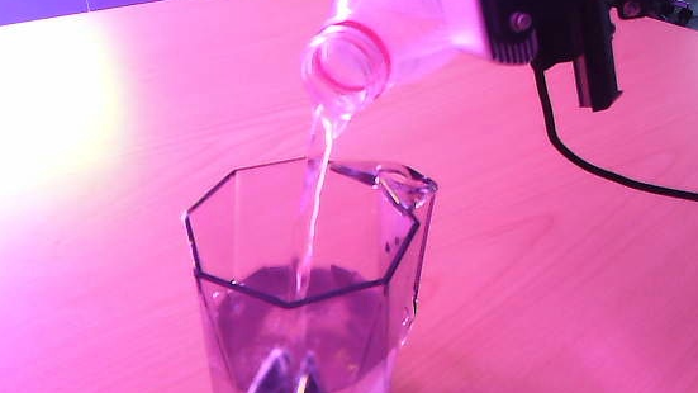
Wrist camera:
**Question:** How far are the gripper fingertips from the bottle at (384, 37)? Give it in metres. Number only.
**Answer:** 0.149

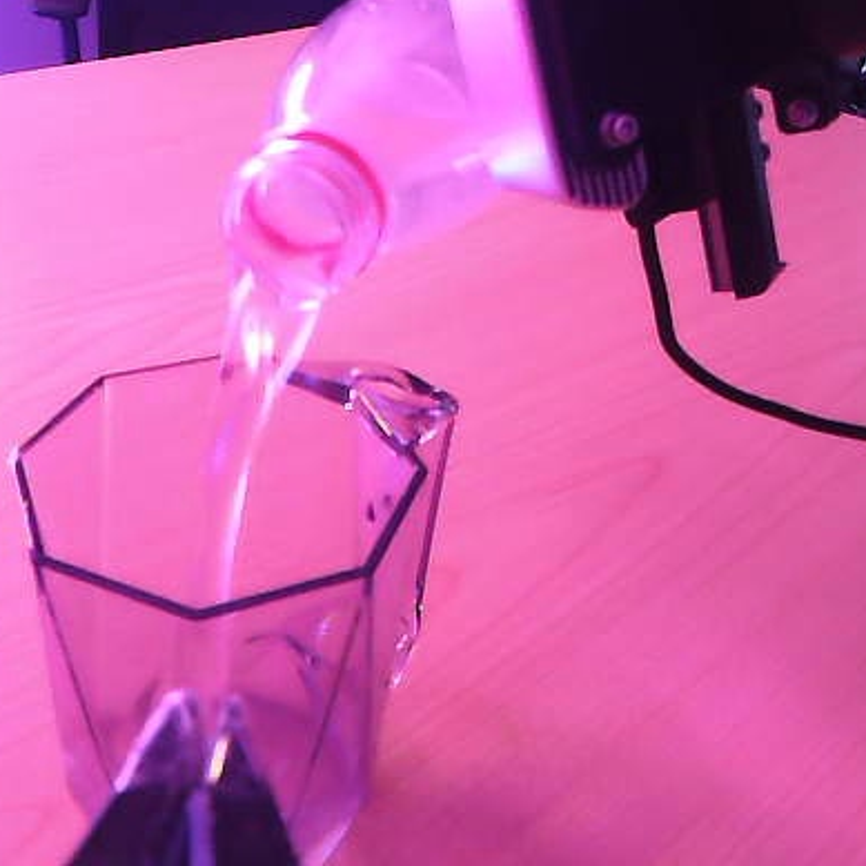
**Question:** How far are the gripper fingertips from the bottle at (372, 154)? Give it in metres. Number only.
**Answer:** 0.144

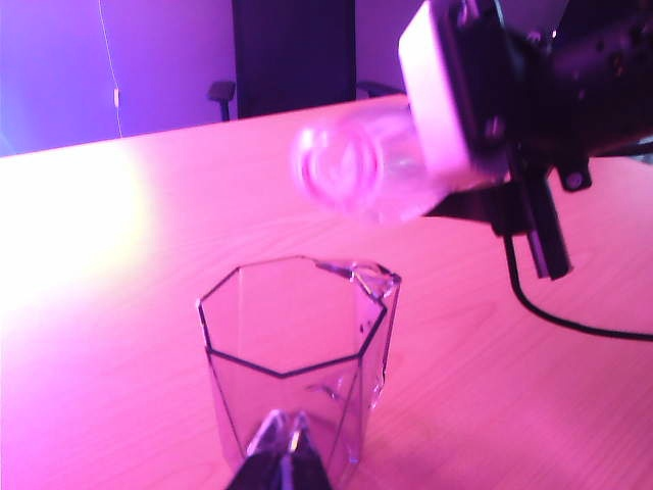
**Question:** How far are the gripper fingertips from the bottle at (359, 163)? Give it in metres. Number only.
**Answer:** 0.120

